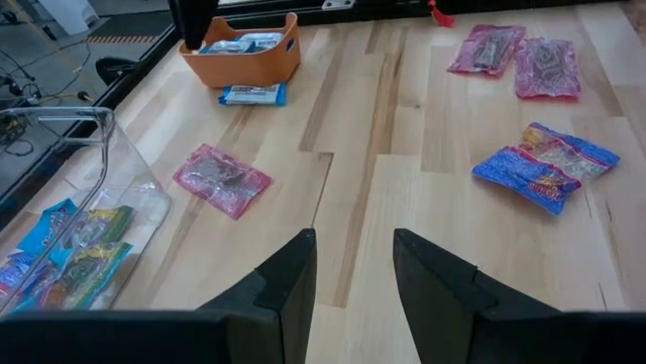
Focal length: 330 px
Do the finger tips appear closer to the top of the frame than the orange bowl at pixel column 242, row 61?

no

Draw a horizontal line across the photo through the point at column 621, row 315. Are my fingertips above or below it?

above

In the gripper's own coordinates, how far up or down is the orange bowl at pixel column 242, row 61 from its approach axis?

up 6.2 cm

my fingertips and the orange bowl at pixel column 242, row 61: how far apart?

about 35.7 cm

